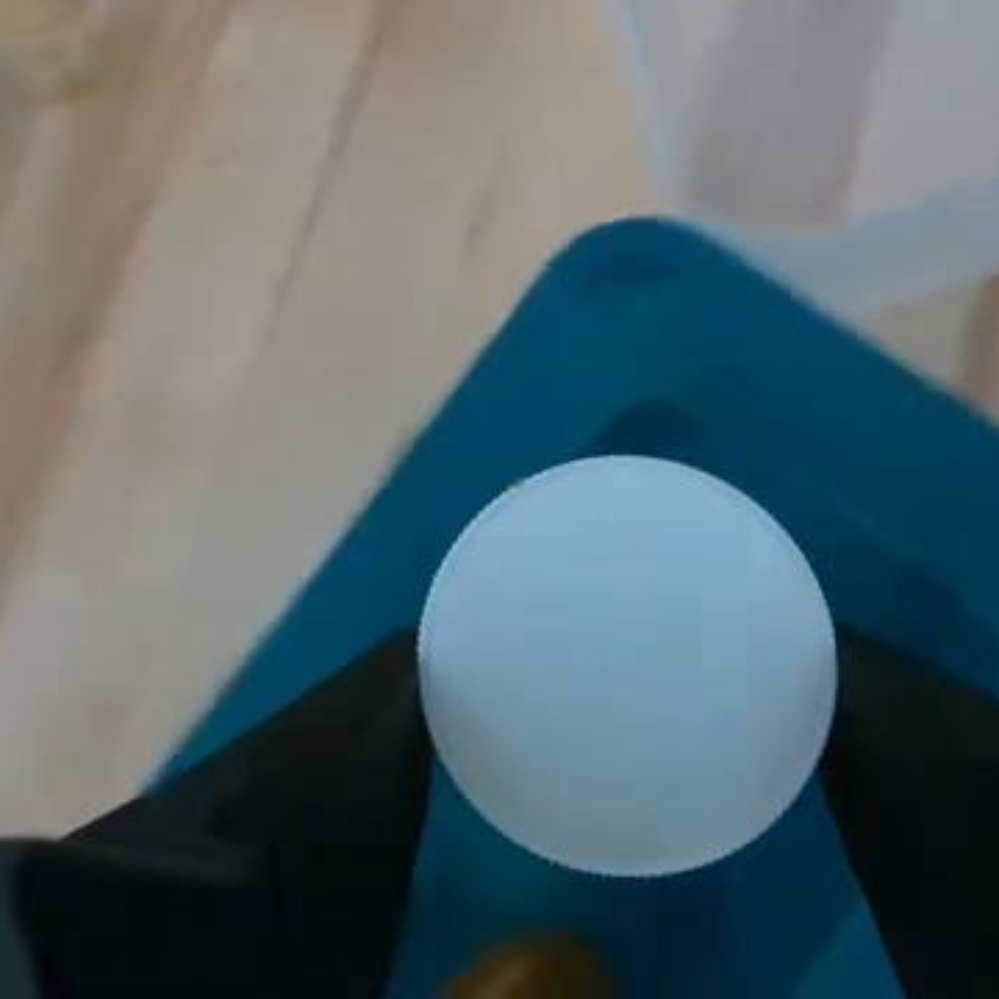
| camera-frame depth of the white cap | 0.09 meters. |
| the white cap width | 0.04 meters. |
